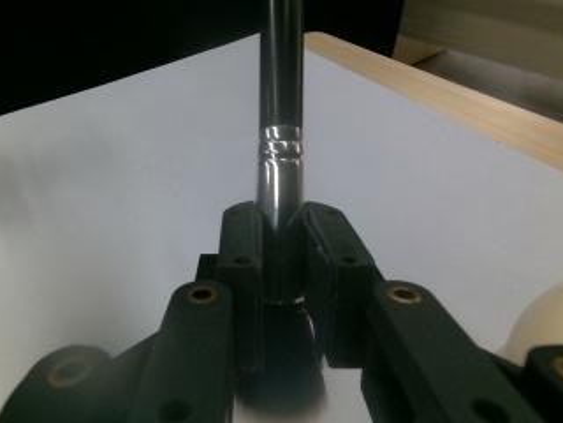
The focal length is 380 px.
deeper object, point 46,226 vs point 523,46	point 523,46
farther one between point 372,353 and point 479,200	point 479,200
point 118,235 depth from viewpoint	287 mm
